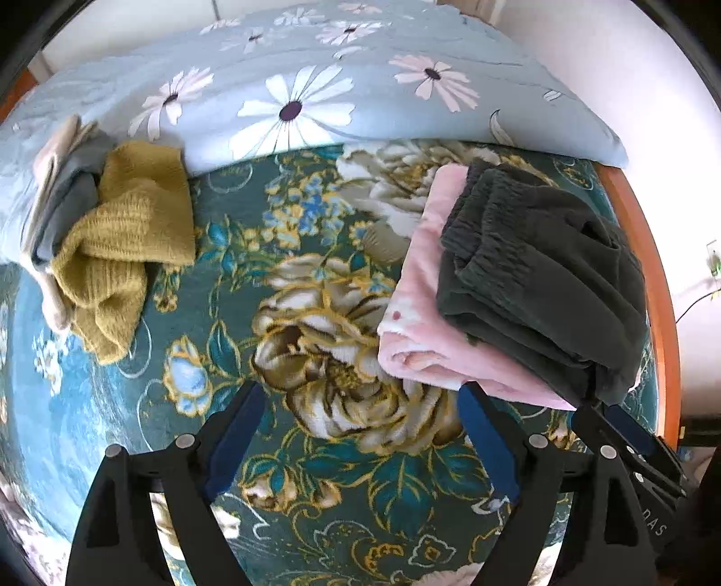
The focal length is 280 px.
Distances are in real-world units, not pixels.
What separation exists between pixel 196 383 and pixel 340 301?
0.659 ft

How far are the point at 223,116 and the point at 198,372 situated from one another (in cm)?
38.7

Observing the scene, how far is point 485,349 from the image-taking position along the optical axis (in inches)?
8.96

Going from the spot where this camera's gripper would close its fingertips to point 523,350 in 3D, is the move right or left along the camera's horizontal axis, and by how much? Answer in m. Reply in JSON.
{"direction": "right", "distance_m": 0.140}

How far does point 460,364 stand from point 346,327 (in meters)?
0.12

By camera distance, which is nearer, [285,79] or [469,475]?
[469,475]

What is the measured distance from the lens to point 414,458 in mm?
250

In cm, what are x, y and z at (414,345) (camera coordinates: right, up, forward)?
(4.9, -3.4, 23.8)

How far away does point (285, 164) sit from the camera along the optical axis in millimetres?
349

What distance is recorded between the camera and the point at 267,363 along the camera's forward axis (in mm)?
285

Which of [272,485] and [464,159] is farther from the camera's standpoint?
[464,159]

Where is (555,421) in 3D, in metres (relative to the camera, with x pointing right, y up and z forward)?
(0.230, -0.134, 0.242)

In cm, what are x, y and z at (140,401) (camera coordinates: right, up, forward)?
(-29.2, -12.7, 27.0)

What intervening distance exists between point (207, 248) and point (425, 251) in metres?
0.27

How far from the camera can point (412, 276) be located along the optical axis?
0.24 metres

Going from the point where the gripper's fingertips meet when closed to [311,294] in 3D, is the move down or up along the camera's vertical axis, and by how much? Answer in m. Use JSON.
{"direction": "up", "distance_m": 0.049}

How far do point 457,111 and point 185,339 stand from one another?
522 millimetres

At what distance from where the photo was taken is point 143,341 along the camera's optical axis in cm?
29.2

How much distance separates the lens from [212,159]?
33.9 cm

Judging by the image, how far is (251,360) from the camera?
28.7 centimetres

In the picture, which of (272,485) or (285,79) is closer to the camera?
(272,485)

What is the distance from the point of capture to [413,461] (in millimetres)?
250

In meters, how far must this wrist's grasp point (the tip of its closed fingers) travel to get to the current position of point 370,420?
0.15

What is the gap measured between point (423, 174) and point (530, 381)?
28.2 cm

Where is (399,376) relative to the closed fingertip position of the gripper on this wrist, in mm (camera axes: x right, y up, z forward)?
(39, -32, 127)
